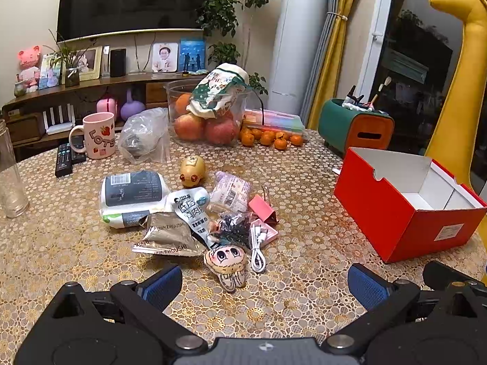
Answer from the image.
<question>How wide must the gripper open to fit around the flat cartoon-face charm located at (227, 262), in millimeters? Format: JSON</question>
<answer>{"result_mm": 48}</answer>
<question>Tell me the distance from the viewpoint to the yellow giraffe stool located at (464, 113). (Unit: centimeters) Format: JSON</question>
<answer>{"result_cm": 58.4}</answer>
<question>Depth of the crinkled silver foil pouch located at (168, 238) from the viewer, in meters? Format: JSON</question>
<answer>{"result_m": 0.317}</answer>
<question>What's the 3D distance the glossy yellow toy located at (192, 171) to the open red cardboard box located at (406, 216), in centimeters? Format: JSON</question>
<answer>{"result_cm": 36.8}</answer>
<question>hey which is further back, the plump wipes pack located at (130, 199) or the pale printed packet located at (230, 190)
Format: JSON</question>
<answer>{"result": "pale printed packet"}</answer>
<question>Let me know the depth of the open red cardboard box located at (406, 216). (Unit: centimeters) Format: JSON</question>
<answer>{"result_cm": 33.8}</answer>
